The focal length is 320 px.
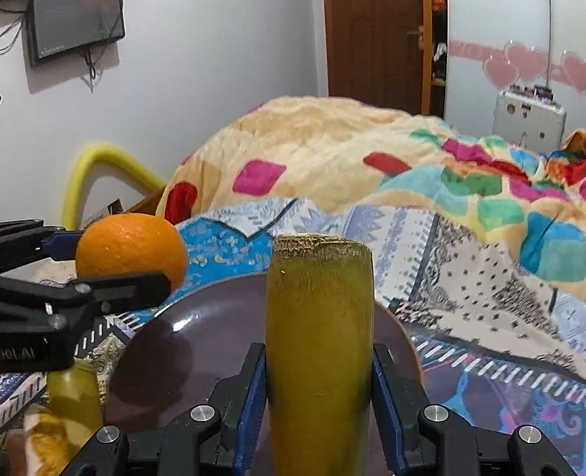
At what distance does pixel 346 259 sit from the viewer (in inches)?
3.78

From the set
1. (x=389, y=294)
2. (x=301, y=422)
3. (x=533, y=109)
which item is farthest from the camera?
(x=533, y=109)

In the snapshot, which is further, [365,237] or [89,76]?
[89,76]

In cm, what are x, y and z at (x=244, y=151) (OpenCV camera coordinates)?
(-10.3, -18.4, 65.7)

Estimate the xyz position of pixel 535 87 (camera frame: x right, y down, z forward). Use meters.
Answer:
(1.203, -0.829, 1.159)

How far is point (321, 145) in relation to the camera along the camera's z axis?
64.8 centimetres

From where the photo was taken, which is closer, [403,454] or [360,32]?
[403,454]

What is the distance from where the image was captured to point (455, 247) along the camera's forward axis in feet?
1.10

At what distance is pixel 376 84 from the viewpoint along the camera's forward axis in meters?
2.34

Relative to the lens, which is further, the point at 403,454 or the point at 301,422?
the point at 301,422

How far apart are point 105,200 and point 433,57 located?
6.203ft

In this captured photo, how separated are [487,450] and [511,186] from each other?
0.59 metres

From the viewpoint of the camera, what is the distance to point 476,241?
0.34 meters

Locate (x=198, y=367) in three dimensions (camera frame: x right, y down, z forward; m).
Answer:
(-0.065, 0.085, 0.196)

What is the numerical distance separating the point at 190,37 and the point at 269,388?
1.72m

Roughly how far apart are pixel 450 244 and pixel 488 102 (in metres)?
1.70

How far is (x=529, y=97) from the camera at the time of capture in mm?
1143

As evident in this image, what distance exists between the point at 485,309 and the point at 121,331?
328 mm

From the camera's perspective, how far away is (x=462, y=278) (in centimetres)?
31.9

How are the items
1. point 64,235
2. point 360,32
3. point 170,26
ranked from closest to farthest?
point 64,235
point 170,26
point 360,32

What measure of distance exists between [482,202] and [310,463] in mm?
482

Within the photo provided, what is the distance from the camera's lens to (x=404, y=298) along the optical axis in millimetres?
307

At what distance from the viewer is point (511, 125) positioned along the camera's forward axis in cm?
121.2
